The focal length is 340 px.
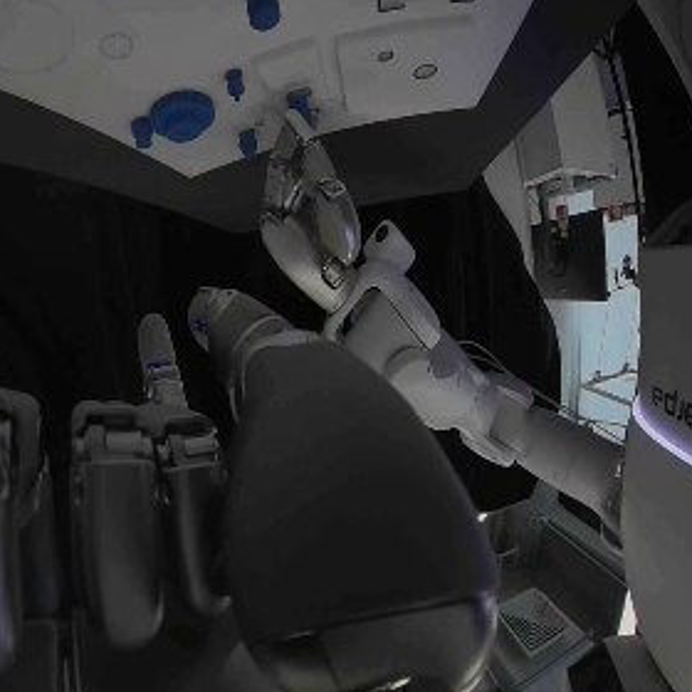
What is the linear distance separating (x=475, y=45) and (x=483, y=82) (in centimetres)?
7.4

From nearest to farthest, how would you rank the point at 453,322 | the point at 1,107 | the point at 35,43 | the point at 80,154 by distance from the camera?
1. the point at 35,43
2. the point at 1,107
3. the point at 80,154
4. the point at 453,322

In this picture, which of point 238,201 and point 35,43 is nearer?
point 35,43

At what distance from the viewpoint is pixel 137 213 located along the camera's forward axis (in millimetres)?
753

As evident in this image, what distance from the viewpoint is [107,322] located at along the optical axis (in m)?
0.679

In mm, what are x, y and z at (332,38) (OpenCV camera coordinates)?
(3, -198, 230)

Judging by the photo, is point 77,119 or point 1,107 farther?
point 77,119

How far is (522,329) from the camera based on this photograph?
152.7 cm

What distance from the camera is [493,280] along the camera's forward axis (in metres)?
1.498

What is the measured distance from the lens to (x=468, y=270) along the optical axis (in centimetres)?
146.5

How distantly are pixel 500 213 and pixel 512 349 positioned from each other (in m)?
0.536

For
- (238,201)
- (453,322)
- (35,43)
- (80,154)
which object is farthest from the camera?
(453,322)

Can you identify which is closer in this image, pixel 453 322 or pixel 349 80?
pixel 349 80

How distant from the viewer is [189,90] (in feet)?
0.786

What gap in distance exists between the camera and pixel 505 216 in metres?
1.606

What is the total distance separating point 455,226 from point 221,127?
134.0 cm

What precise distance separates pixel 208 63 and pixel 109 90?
84 mm

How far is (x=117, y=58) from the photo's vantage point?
0.543 feet

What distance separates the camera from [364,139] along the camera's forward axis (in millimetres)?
442

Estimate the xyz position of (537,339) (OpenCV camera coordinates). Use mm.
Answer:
(952, -33, 1556)

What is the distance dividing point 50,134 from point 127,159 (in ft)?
0.363

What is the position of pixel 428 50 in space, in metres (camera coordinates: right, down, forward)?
(0.085, -0.202, 0.253)

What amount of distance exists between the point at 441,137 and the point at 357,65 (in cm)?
25.0
